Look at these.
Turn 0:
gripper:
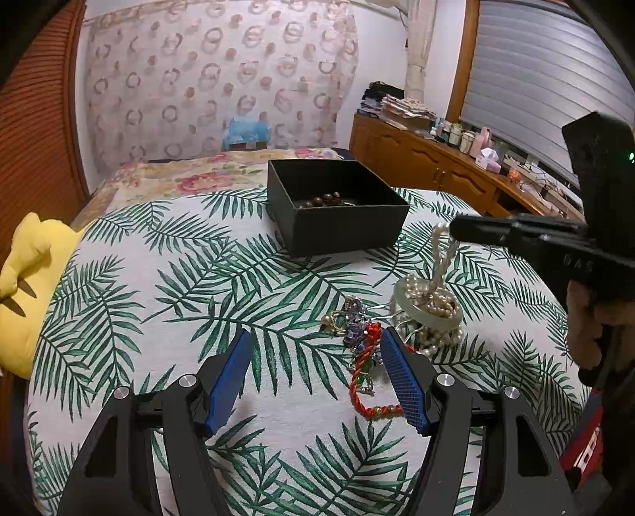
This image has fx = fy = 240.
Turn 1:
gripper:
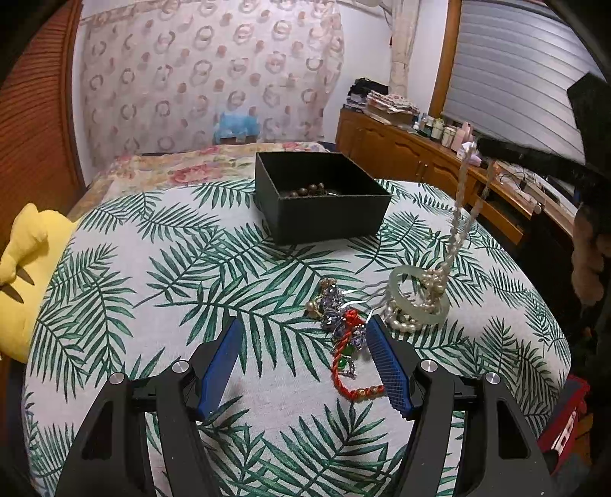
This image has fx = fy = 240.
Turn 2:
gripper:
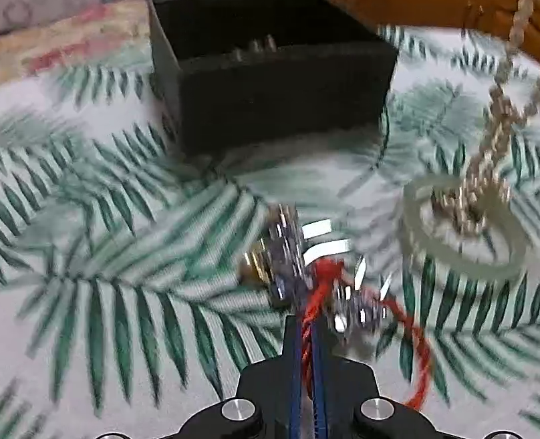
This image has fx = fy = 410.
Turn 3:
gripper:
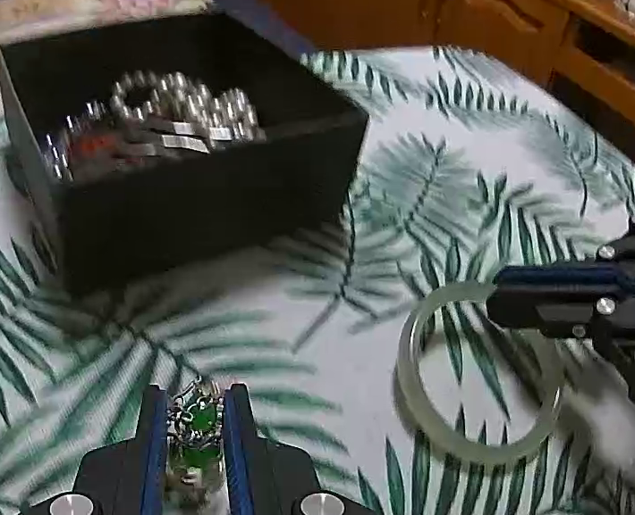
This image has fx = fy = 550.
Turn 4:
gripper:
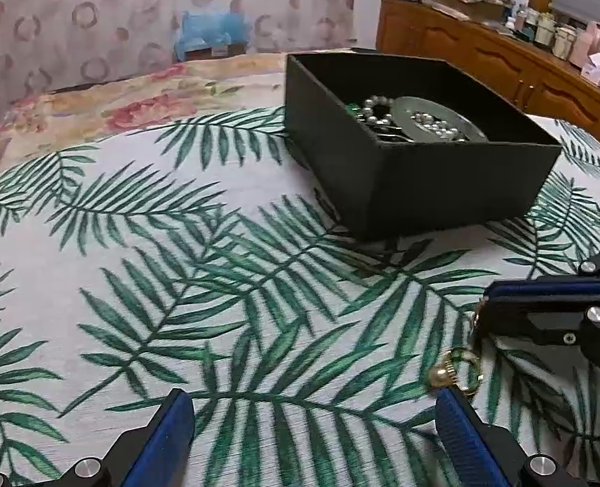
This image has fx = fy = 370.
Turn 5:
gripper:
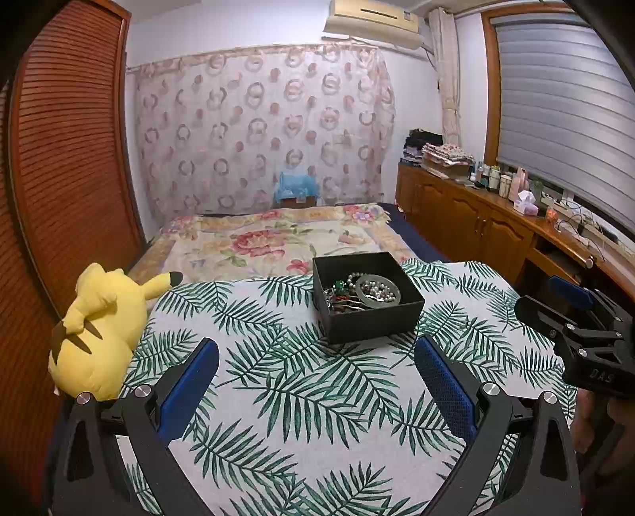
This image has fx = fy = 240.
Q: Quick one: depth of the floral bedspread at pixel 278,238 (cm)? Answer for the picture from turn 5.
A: 119.5
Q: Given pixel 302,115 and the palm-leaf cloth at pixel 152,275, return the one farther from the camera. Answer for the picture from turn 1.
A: pixel 302,115
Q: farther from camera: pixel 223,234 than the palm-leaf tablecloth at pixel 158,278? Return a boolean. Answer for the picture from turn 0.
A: True
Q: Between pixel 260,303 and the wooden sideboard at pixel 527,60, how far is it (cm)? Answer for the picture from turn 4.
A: 151.6
